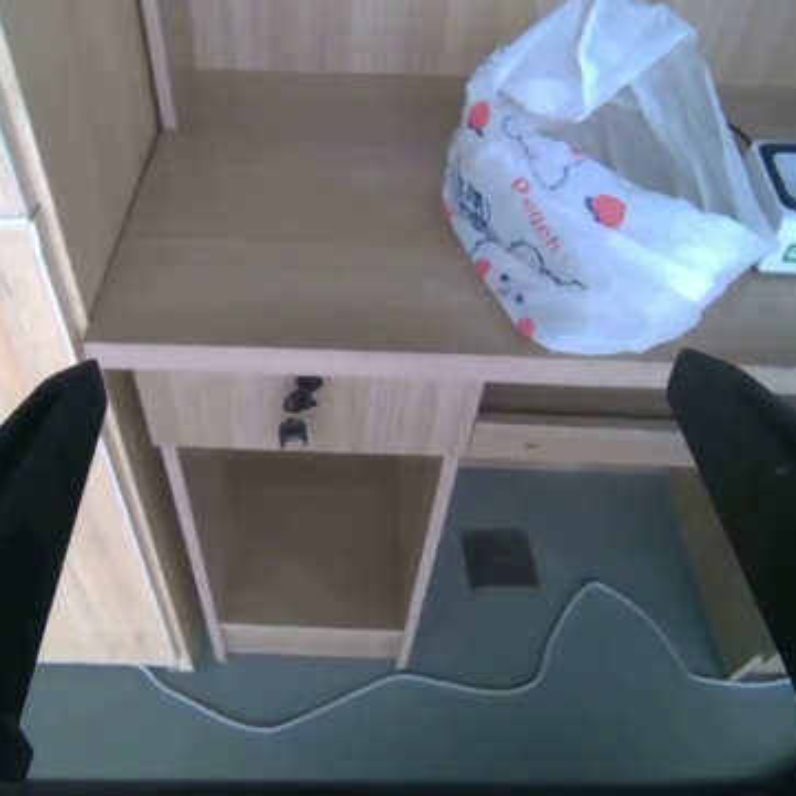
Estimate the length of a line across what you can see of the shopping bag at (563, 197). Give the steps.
True size ≈ 23.0 cm
Opposite edges: (465, 246), (723, 120)
Apparent size = √((723 - 465)² + (246 - 120)²) = 287 px
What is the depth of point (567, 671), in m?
1.007
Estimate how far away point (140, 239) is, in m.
0.601
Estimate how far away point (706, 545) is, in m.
1.051
